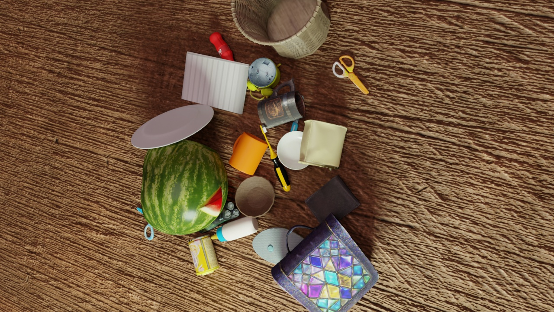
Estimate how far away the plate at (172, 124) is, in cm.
111.4
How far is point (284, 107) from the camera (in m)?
1.032
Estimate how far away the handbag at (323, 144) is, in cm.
103.0
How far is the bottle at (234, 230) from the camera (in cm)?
112.3
